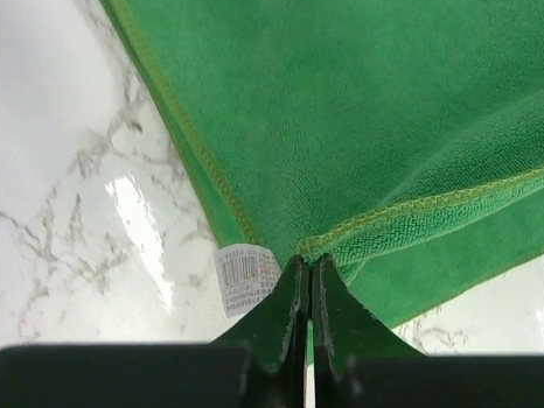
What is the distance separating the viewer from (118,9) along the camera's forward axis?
232 mm

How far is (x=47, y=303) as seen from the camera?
250 mm

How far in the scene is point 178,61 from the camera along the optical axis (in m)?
0.237

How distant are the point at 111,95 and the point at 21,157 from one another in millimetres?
54

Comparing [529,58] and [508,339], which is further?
[508,339]

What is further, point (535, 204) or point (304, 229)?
point (535, 204)

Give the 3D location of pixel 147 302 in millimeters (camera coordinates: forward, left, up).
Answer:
(258, 68, -54)

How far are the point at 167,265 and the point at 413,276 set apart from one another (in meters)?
0.146

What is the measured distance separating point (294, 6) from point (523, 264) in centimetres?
21.8

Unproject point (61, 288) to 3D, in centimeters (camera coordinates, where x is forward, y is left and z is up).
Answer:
(25.0, 11.0, -4.5)

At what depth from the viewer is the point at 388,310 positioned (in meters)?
0.274

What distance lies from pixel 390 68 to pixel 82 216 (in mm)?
179

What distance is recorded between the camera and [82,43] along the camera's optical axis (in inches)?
9.20

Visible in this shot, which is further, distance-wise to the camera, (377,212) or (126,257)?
(126,257)

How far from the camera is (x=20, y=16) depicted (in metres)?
0.228

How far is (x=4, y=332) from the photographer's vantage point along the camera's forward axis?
0.818ft

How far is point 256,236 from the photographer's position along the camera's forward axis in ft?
0.781
